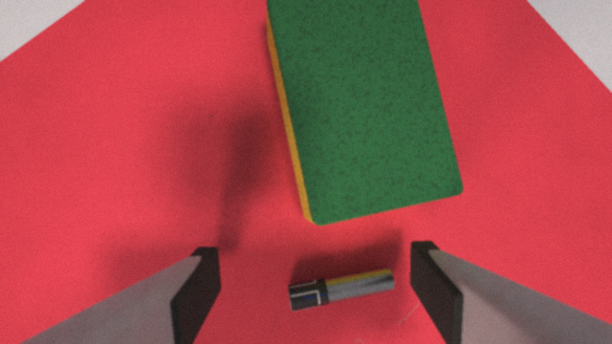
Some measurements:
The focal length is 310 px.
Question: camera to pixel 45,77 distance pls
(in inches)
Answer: 5.2 in

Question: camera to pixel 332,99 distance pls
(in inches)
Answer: 4.3 in

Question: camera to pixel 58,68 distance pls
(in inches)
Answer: 5.3 in

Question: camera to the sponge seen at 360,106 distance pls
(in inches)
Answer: 4.4 in

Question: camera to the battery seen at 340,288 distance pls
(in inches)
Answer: 5.0 in

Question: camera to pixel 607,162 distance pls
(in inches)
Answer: 6.2 in

